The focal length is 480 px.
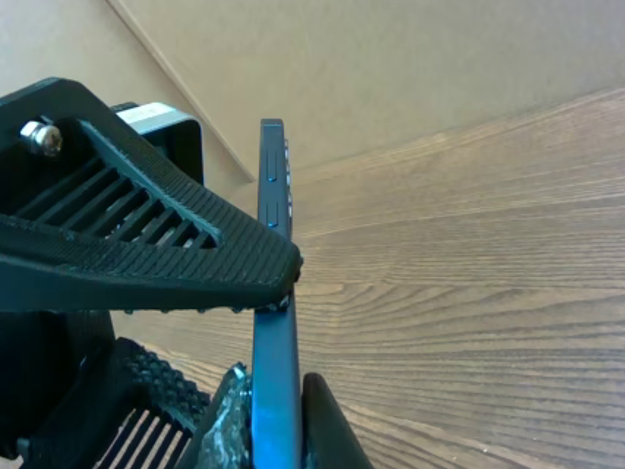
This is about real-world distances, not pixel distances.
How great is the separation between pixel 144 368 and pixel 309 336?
0.323m

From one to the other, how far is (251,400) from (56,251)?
0.040 m

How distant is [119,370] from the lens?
161mm

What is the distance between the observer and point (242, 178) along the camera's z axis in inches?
38.03

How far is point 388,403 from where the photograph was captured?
1.175 ft

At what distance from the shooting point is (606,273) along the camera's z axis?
0.329 metres

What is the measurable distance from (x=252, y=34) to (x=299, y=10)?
101 millimetres

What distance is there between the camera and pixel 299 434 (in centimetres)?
6.9

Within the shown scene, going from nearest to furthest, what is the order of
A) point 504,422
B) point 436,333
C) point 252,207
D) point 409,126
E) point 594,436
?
1. point 594,436
2. point 504,422
3. point 436,333
4. point 409,126
5. point 252,207

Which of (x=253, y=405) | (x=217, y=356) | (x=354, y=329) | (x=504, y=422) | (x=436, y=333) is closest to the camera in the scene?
(x=253, y=405)

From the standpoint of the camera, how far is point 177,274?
7.8 cm

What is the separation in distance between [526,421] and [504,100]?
1.232 feet

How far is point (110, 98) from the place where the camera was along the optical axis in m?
0.818

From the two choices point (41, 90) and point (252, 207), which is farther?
point (252, 207)

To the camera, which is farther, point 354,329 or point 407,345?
point 354,329

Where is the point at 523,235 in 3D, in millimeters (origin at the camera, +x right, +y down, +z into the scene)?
(174, 0, 401)

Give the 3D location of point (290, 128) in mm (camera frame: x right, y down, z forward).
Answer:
(-37, -173, 772)

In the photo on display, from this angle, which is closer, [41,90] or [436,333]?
[41,90]

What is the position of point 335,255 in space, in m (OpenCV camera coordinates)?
(0.027, 0.024, 0.557)

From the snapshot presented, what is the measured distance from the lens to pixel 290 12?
24.04 inches

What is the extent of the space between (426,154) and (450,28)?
0.489ft

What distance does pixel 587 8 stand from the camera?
17.17 inches

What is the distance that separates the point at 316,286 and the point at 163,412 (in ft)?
1.268
